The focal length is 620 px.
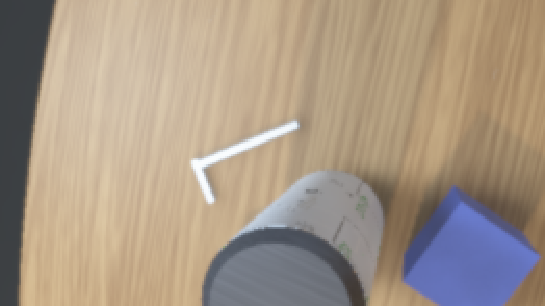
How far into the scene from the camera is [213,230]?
331 mm

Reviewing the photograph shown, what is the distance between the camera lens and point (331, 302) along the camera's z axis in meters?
0.182

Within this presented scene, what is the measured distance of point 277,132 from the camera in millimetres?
312

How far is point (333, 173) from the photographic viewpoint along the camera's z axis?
11.63 inches

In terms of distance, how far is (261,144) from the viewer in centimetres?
31.6

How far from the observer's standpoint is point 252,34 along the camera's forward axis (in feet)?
1.031
